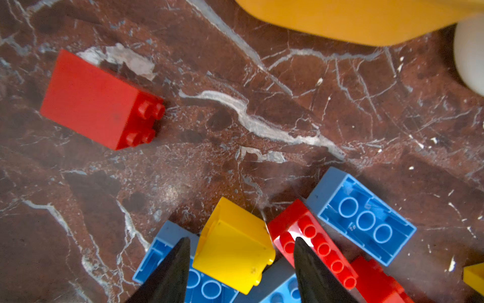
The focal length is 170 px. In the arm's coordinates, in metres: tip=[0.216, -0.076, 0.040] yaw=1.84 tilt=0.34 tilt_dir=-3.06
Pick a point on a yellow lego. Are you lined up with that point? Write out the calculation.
Yellow lego: at (234, 254)
Where the gripper would land: (239, 246)
Gap right in the image ~ -0.002 m
Gap up in the image ~ -0.004 m
Image right, in the arm's axes = (cos(yaw), sin(yaw)) = (cos(1.84), sin(1.84)) = (-0.266, 0.964)
Image up, in the arm's axes = (-sin(yaw), cos(yaw)) = (-0.964, -0.266)
Move = gap right * image right + gap up * image up = -0.002 * (-0.266, 0.964) + (-0.004) * (-0.964, -0.266) = (0.004, -0.001) m
Target = tip + move = (0.216, -0.076) + (0.004, -0.001) = (0.220, -0.077) m
Distance to move = sqrt(0.004**2 + (-0.001)**2) = 0.004 m
Lined up (within 0.02 m)? 0.004 < 0.02, so yes
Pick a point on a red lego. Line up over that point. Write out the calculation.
Red lego: at (91, 102)
Where the gripper would land: (239, 246)
Gap right in the image ~ -0.072 m
Gap up in the image ~ 0.074 m
Image right, in the arm's axes = (cos(yaw), sin(yaw)) = (cos(1.84), sin(1.84)) = (-0.266, 0.964)
Image up, in the arm's axes = (-sin(yaw), cos(yaw)) = (-0.964, -0.266)
Move = gap right * image right + gap up * image up = -0.072 * (-0.266, 0.964) + 0.074 * (-0.964, -0.266) = (-0.052, -0.089) m
Target = tip + move = (0.216, -0.076) + (-0.052, -0.089) = (0.164, -0.165) m
Distance to move = sqrt((-0.052)**2 + (-0.089)**2) = 0.103 m
Lined up before the move (within 0.02 m)? 0.103 >= 0.02, so no
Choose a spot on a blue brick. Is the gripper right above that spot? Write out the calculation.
Blue brick: at (343, 203)
Where the gripper would land: (239, 246)
Gap right in the image ~ 0.072 m
Gap up in the image ~ 0.015 m
Image right, in the arm's axes = (cos(yaw), sin(yaw)) = (cos(1.84), sin(1.84)) = (-0.266, 0.964)
Image up, in the arm's axes = (-sin(yaw), cos(yaw)) = (-0.964, -0.266)
Move = gap right * image right + gap up * image up = 0.072 * (-0.266, 0.964) + 0.015 * (-0.964, -0.266) = (-0.034, 0.065) m
Target = tip + move = (0.216, -0.076) + (-0.034, 0.065) = (0.182, -0.011) m
Distance to move = sqrt((-0.034)**2 + 0.065**2) = 0.073 m
Lined up (within 0.02 m)? 0.073 >= 0.02, so no
